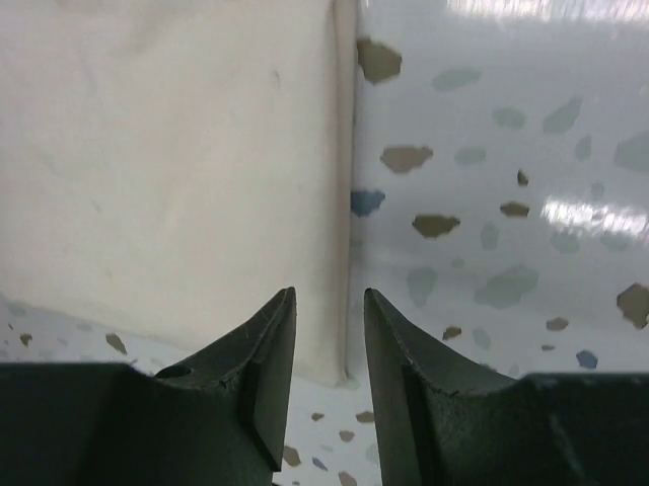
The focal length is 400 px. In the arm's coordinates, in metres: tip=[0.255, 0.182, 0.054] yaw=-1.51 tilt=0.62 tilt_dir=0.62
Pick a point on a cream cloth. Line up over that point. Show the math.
Cream cloth: at (176, 132)
Going straight down, the gripper lands at: (362, 257)
Offset right in the image: about -0.087 m
Offset up in the image: about 0.055 m
Image right, in the arm's axes = (cos(yaw), sin(yaw)) = (cos(-1.51), sin(-1.51)) = (0.061, -0.998)
Image up, in the arm's axes = (-sin(yaw), cos(yaw)) = (0.998, 0.061)
Move = offset right * image right + offset up * image up = -0.087 * (0.061, -0.998) + 0.055 * (0.998, 0.061) = (0.050, 0.090) m
Target = tip + move = (0.255, 0.182) + (0.050, 0.090) = (0.305, 0.272) m
Length of the move = sqrt(0.050^2 + 0.090^2) = 0.103 m
Lined up already (within 0.02 m)? 0.103 >= 0.02, so no
